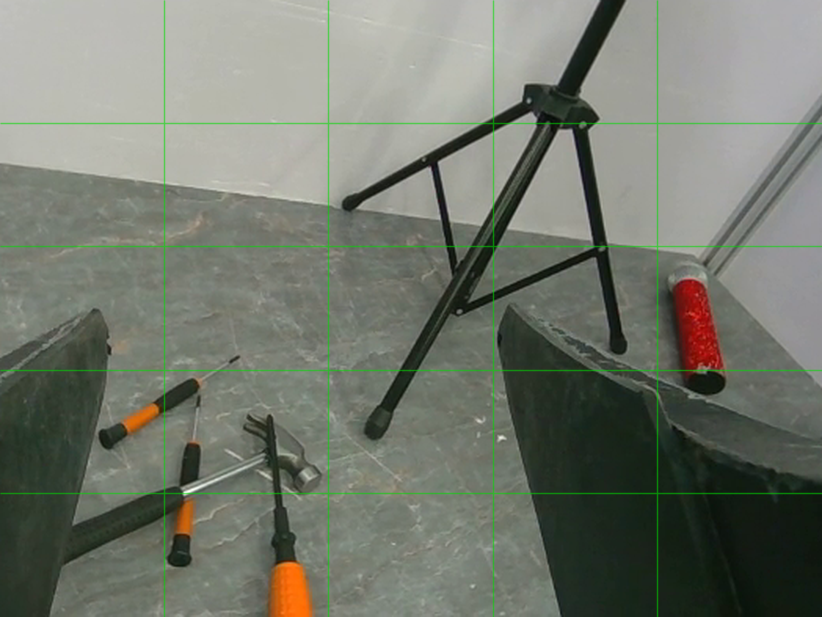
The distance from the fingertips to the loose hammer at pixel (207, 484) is 14.7 in.
